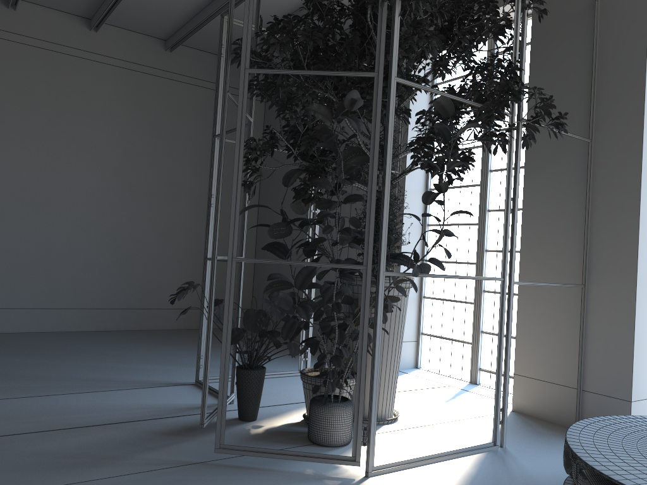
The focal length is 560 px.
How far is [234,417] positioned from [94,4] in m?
5.89

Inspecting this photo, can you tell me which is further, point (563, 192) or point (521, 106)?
point (563, 192)

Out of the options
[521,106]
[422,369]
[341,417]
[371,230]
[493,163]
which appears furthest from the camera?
[422,369]

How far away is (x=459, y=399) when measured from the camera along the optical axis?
16.7ft

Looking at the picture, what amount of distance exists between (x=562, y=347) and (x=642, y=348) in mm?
577

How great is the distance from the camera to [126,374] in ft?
17.3

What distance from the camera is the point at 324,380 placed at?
3.78m

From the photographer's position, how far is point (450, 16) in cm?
431

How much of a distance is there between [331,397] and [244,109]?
6.22 feet

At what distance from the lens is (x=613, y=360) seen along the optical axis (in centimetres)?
414

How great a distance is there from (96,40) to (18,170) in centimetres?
211

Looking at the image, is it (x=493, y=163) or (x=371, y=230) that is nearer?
(x=371, y=230)

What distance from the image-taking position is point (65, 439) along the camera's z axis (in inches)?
135

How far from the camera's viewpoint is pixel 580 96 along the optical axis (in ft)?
14.7

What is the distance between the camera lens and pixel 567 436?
9.31 feet

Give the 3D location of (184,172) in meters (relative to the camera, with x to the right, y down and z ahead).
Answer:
(-2.12, -1.08, 8.57)

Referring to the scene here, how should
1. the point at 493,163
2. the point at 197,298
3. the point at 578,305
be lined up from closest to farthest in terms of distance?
the point at 578,305 → the point at 493,163 → the point at 197,298

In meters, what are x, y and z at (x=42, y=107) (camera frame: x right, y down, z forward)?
(-3.74, -1.80, 7.44)

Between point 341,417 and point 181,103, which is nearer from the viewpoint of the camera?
point 341,417

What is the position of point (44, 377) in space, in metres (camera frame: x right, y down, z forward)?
(-2.47, 1.19, 4.96)

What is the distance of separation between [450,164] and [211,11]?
495 cm

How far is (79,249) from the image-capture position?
772 cm

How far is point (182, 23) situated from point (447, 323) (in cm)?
534
